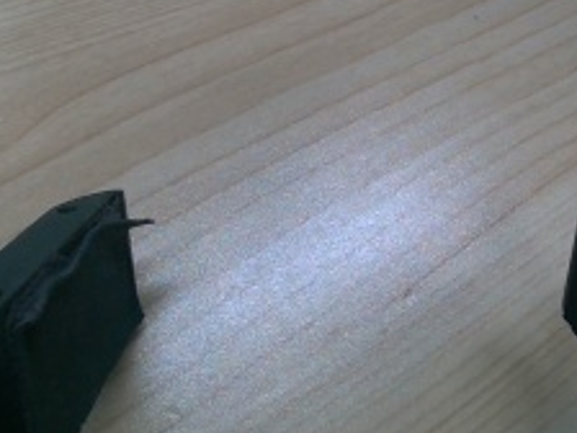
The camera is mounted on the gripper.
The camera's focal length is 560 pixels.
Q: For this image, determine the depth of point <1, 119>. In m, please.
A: 0.124
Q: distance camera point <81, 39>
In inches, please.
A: 5.4
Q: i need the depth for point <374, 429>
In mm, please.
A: 100
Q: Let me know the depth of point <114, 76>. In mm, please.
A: 132
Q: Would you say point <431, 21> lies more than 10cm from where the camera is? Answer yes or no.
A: Yes.
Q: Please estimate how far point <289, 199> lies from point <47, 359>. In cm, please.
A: 6.3
